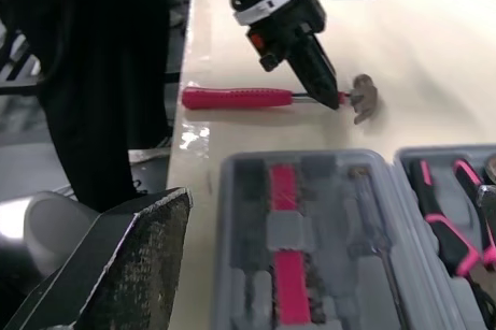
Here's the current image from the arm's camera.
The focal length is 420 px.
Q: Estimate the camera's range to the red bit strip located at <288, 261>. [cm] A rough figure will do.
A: 24 centimetres
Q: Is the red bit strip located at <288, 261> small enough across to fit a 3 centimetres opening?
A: yes
